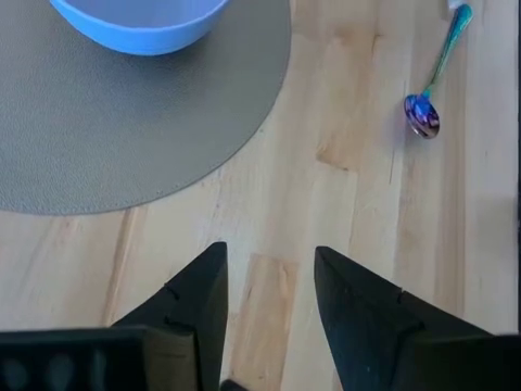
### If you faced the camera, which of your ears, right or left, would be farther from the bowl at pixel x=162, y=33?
Left

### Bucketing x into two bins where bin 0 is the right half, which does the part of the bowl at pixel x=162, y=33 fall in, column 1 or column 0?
Column 1

